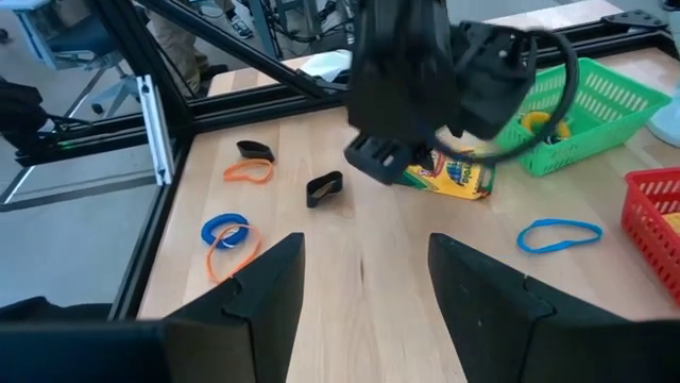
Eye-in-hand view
Query: Which side of centre would the printed cardboard crayon box near [461, 180] appear on in a copy of this photo wrongly mirrored left-to-right twice, right or left?
Result: right
Query: If someone blew on the red basket near [645, 180] from the side facing away from the middle of the photo, which way would it drift in the image, left or right?
Result: left
